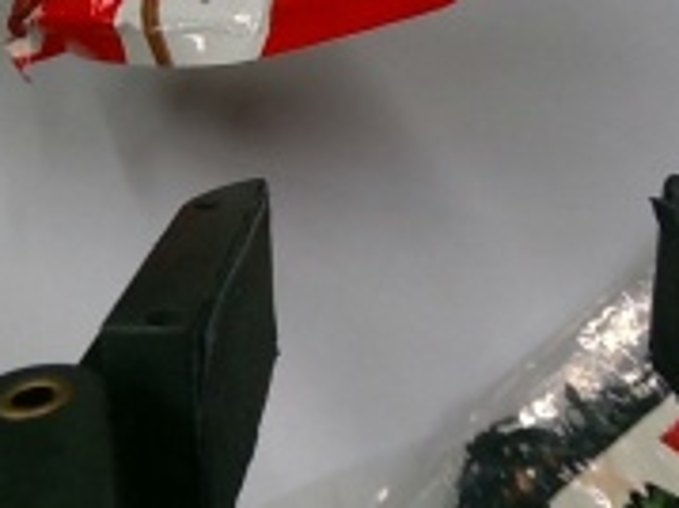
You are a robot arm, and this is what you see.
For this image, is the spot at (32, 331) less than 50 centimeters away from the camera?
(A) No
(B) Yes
B
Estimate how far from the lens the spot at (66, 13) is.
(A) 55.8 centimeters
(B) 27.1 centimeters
B
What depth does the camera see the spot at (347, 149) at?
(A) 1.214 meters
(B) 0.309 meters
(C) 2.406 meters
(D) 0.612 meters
B
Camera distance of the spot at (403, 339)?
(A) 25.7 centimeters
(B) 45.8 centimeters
A
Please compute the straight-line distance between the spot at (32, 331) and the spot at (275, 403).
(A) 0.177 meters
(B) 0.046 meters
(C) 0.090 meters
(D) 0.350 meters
C
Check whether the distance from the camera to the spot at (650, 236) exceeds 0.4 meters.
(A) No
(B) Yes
A
